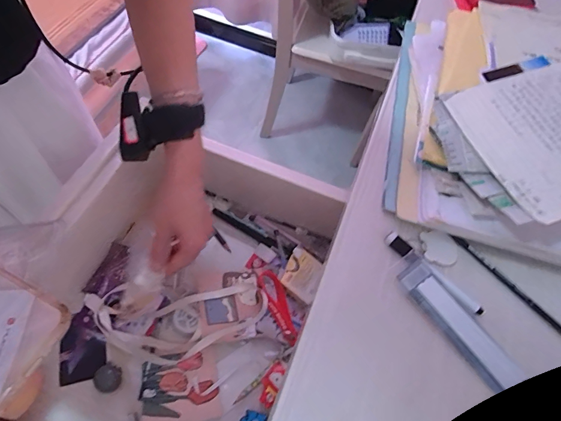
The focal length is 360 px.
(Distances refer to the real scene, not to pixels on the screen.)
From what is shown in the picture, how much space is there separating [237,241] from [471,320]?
0.31 metres

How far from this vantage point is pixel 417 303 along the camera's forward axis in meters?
0.34

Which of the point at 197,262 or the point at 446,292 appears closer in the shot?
the point at 446,292

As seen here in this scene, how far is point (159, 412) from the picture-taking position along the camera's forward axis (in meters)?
0.41

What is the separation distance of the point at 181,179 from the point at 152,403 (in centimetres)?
26.2

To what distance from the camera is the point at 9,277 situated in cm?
25.5

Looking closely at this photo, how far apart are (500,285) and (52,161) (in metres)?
0.54

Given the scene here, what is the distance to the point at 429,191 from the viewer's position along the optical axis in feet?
1.30

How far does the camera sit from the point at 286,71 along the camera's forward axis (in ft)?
3.65

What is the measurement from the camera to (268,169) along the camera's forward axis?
46.9cm

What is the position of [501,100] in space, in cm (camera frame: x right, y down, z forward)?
(24.2, -12.1, 40.6)

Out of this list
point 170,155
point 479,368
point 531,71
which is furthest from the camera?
point 531,71

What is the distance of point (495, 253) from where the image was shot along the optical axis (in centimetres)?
37.5

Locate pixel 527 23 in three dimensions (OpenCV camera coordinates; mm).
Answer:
(351, -266, 527)

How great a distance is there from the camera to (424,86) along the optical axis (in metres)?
0.47

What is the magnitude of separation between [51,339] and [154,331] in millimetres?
223

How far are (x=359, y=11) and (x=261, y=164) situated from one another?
0.85 m

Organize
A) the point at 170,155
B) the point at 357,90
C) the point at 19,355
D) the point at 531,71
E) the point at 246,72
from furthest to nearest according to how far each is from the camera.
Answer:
the point at 246,72 → the point at 357,90 → the point at 531,71 → the point at 170,155 → the point at 19,355

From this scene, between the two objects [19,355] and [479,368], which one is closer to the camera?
[19,355]

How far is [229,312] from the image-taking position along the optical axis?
0.46m

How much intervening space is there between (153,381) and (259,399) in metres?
0.13

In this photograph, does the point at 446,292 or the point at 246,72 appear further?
the point at 246,72

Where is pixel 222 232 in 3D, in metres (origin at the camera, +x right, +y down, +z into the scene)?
(-0.086, 0.032, 0.527)
